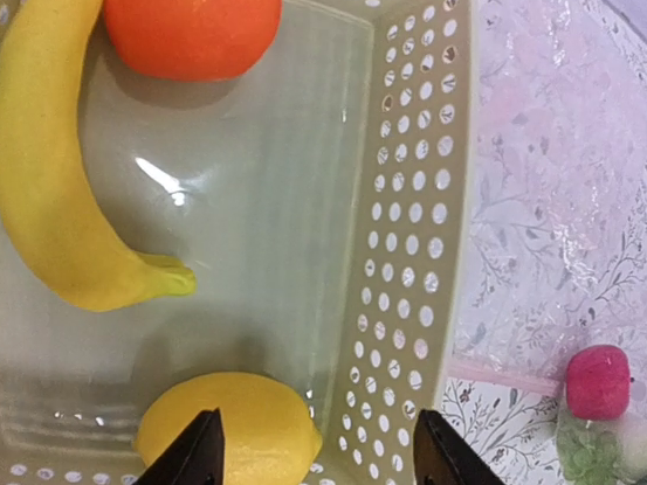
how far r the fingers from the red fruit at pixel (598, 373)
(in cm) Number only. 34
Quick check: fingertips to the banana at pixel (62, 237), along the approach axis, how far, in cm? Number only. 4
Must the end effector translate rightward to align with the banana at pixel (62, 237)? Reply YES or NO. NO.
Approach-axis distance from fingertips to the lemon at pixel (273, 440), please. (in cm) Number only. 3
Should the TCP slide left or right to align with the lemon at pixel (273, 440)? left
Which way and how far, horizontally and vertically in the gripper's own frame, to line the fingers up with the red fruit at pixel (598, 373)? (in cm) right 26; down 16
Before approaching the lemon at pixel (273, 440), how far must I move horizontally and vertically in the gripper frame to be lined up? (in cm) left 2; down 6
